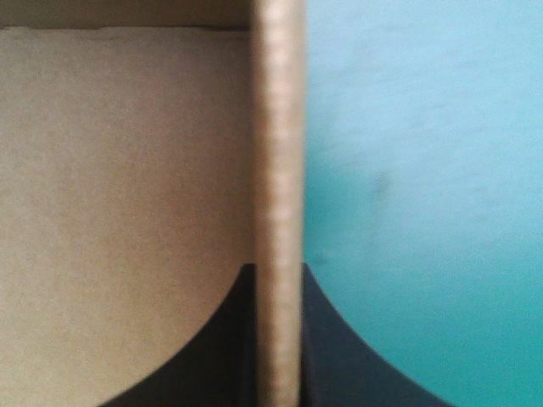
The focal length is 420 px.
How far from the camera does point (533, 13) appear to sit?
0.155 meters

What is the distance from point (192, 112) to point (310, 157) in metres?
0.050

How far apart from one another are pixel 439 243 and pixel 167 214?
11.1cm

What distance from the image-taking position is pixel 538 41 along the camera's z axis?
0.158 metres

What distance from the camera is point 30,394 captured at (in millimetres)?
175

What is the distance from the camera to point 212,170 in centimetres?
15.2

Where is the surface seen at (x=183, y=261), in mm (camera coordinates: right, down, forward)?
(-33, 30, 160)

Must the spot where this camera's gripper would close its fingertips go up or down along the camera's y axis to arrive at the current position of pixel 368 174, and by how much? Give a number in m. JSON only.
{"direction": "up", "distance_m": 0.036}

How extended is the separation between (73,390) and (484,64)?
0.207 meters

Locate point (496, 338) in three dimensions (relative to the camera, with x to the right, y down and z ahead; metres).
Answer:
(0.098, 0.067, 0.184)

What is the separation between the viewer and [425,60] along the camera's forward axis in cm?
15.9

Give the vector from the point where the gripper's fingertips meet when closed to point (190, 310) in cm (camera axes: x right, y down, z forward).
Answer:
(-3.3, 1.8, 4.3)

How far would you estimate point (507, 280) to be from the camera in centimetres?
17.8

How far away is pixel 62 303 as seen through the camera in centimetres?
16.4

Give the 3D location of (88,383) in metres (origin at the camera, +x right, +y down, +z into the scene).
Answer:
(-0.074, 0.082, 0.172)

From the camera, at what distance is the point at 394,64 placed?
0.159 meters

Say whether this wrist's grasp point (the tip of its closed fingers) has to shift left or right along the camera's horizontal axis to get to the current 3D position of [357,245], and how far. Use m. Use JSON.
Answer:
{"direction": "right", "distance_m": 0.035}

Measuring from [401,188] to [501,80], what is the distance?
0.054m

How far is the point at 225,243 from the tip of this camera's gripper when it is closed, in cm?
4.2

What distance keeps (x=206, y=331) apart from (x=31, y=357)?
12.7cm

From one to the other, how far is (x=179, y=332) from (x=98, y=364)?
1.39 inches

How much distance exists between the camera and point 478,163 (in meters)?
0.168
